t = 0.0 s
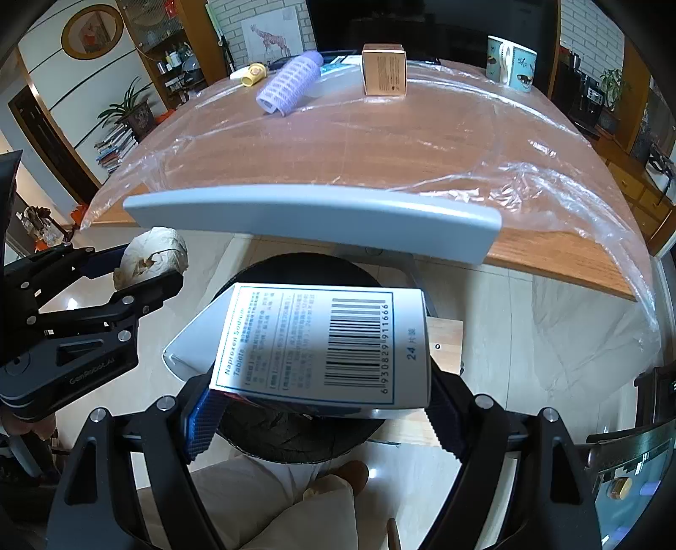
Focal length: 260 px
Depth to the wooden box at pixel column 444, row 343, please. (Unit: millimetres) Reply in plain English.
Along the camera's viewing axis, the wooden box at pixel column 444, row 343 is 448 mm out.
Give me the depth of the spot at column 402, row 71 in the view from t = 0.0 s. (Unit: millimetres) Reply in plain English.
The spot at column 402, row 71 in the view from t = 0.0 s appears at a camera distance of 195 mm.
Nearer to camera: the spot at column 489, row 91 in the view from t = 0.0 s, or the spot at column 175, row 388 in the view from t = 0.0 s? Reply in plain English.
Of the spot at column 489, row 91 in the view from t = 0.0 s and the spot at column 175, row 388 in the view from t = 0.0 s, the lower depth value goes to the spot at column 489, row 91 in the view from t = 0.0 s.
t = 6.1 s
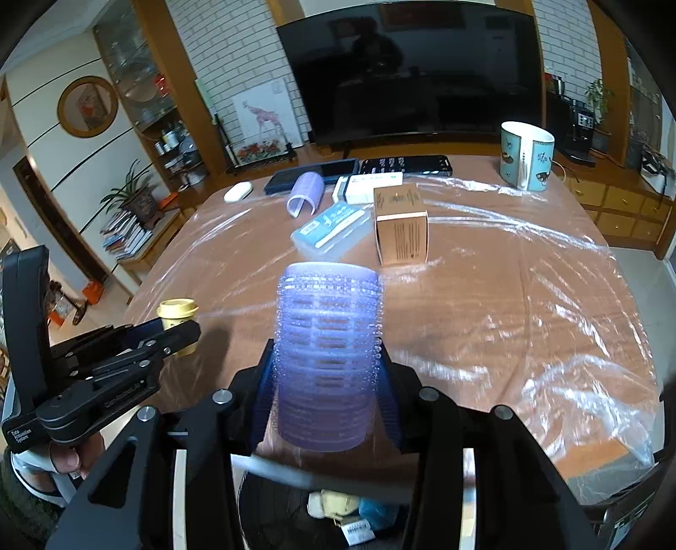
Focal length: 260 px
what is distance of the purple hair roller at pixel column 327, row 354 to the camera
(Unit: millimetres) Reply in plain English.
In camera coordinates, the purple hair roller at pixel column 327, row 354 has a depth of 87 mm.
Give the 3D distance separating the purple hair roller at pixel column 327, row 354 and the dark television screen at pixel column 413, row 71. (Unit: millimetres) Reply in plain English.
Between the purple hair roller at pixel column 327, row 354 and the dark television screen at pixel column 413, row 71, the distance is 1285 mm.
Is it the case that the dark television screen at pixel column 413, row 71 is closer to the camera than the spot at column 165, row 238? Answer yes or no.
Yes
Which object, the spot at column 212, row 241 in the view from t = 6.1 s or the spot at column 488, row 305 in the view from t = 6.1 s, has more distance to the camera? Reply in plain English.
Between the spot at column 212, row 241 in the view from t = 6.1 s and the spot at column 488, row 305 in the view from t = 6.1 s, the greater distance from the camera belongs to the spot at column 212, row 241 in the view from t = 6.1 s.
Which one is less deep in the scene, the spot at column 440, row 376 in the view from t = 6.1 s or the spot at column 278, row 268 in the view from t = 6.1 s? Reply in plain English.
Of the spot at column 440, row 376 in the view from t = 6.1 s and the spot at column 278, row 268 in the view from t = 6.1 s, the camera is closer to the spot at column 440, row 376 in the view from t = 6.1 s.
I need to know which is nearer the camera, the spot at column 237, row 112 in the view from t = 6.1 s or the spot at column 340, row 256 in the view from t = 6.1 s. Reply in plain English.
Of the spot at column 237, row 112 in the view from t = 6.1 s and the spot at column 340, row 256 in the view from t = 6.1 s, the camera is closer to the spot at column 340, row 256 in the view from t = 6.1 s.
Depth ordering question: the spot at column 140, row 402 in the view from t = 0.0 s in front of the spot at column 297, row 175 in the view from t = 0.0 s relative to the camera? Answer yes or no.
No
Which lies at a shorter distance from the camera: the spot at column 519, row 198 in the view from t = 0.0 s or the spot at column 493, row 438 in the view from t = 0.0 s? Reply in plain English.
Looking at the spot at column 519, row 198 in the view from t = 0.0 s and the spot at column 493, row 438 in the view from t = 0.0 s, the camera sits closer to the spot at column 493, row 438 in the view from t = 0.0 s.
